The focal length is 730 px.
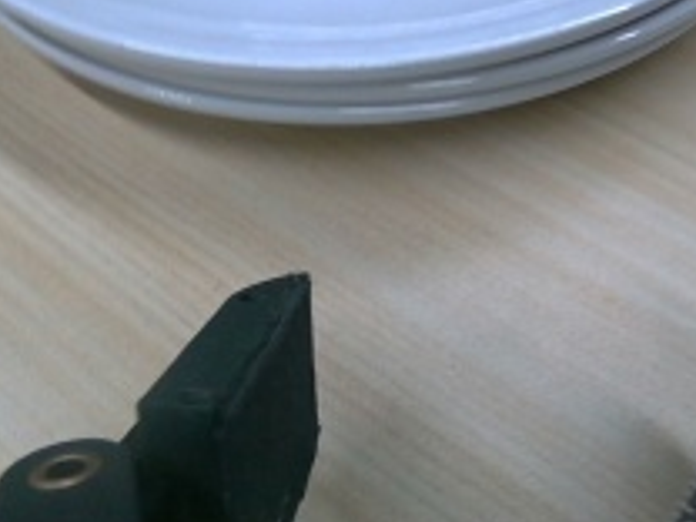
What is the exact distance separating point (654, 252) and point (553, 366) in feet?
0.099

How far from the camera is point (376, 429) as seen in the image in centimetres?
11.6

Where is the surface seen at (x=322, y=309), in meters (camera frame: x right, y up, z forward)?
(-0.004, -0.009, 0.129)

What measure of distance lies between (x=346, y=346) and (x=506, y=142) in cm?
5.3

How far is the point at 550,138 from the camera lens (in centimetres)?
14.2

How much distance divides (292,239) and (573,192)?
0.054 meters

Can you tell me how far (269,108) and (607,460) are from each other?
0.081 meters

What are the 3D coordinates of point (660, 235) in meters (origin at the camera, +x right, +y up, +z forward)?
(0.058, 0.005, 0.127)

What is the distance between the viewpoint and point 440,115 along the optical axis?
5.01 inches

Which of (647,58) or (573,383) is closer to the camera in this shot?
(573,383)

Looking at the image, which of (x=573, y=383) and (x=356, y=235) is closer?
(x=573, y=383)

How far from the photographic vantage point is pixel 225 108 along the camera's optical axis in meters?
0.132

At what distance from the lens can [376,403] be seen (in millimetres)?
118

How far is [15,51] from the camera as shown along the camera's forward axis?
0.174 meters

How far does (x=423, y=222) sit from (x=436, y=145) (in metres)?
0.019

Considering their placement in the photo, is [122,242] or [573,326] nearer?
[573,326]

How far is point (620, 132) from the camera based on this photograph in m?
0.141

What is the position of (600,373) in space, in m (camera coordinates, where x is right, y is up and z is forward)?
(0.042, -0.019, 0.115)

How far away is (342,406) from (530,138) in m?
0.066

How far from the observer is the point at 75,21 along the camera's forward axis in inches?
5.17

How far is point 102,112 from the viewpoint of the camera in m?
0.161
